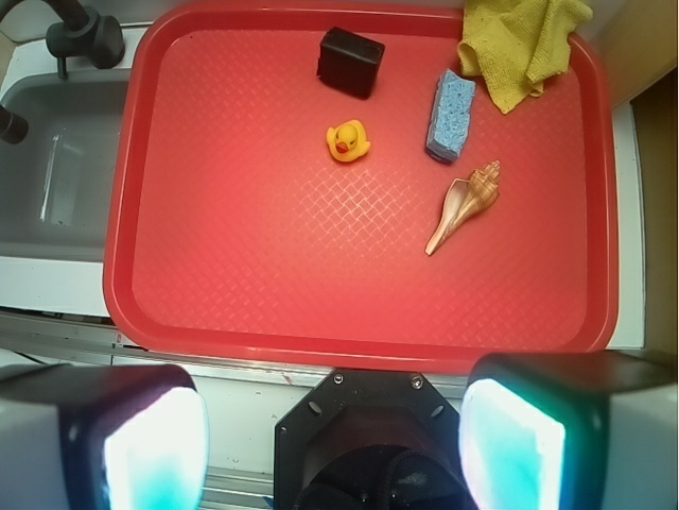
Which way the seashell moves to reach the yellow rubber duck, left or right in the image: left.
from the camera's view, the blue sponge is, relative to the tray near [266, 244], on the right.
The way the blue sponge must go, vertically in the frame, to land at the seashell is down.
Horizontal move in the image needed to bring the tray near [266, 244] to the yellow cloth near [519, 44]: right.
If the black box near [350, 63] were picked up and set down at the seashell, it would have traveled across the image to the right.
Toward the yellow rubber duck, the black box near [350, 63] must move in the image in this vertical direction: down.
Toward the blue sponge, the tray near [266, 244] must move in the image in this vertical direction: up.
